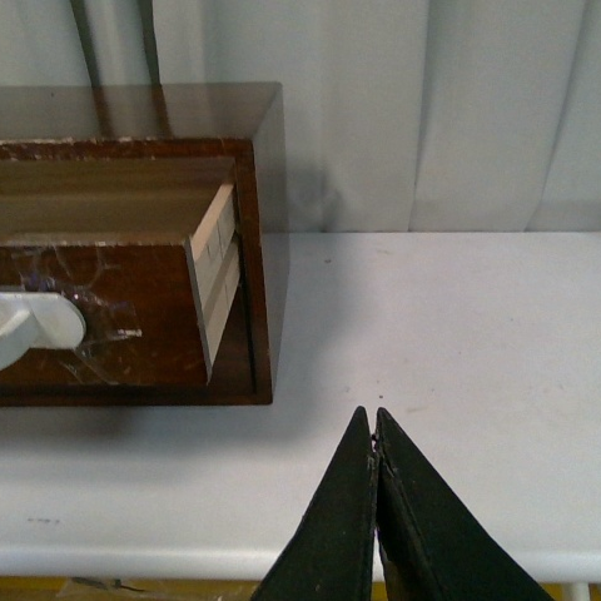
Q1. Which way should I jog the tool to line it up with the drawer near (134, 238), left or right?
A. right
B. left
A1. B. left

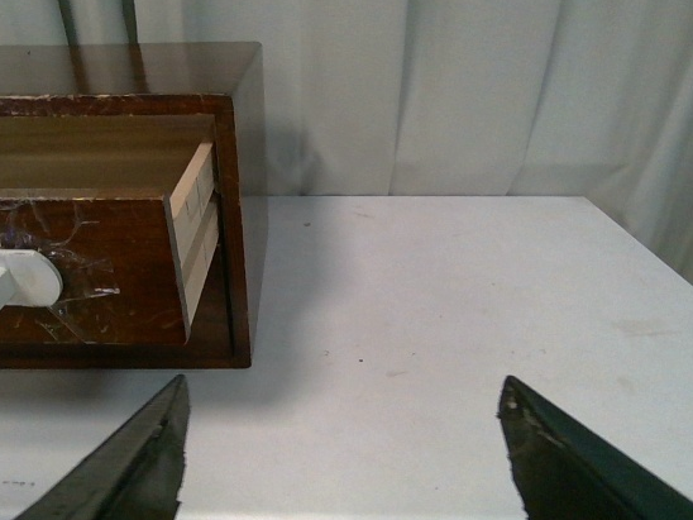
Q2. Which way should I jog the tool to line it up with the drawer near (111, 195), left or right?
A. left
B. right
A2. A. left

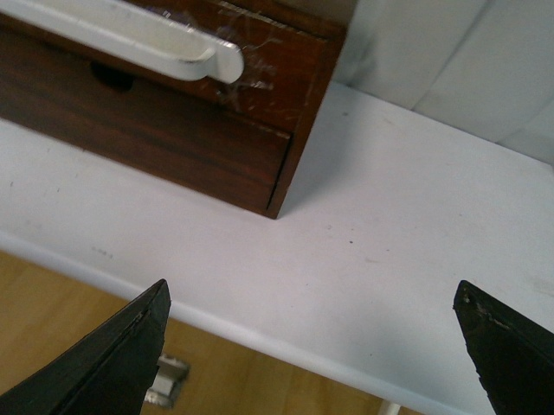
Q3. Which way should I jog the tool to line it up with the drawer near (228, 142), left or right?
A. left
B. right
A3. A. left

